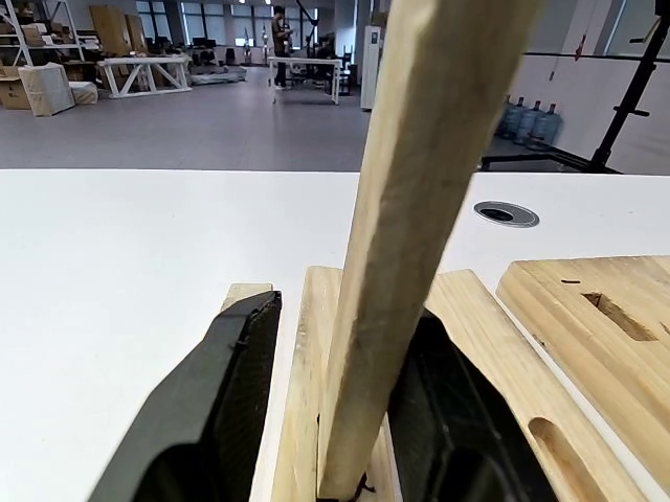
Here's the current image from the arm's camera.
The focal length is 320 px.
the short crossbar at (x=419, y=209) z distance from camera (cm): 4.4
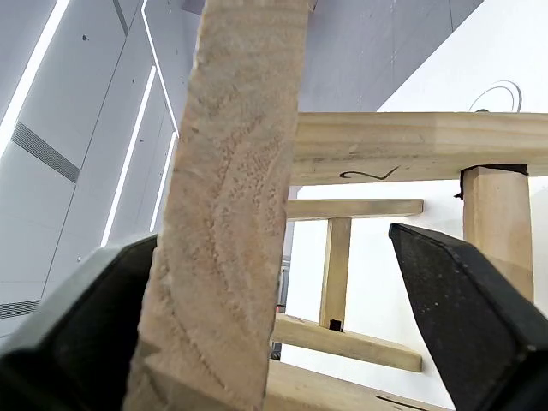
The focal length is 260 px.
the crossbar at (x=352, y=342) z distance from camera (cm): 25.3
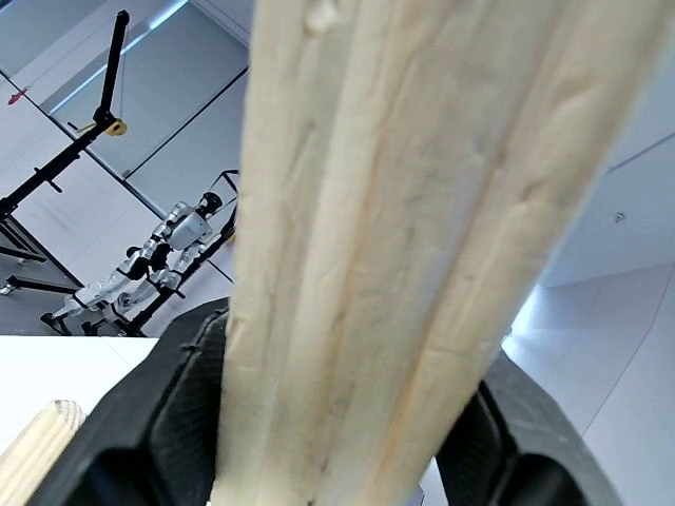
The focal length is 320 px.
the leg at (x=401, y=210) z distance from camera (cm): 4.8
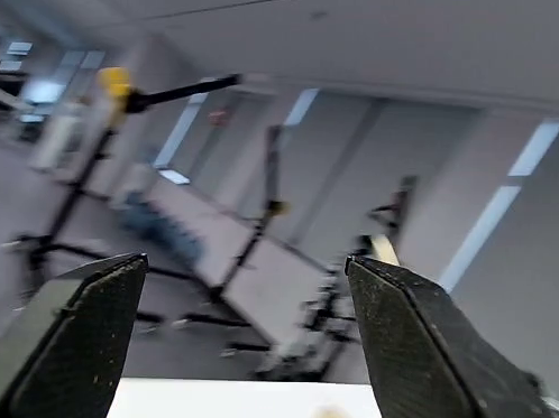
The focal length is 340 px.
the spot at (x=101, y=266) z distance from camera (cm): 7.7
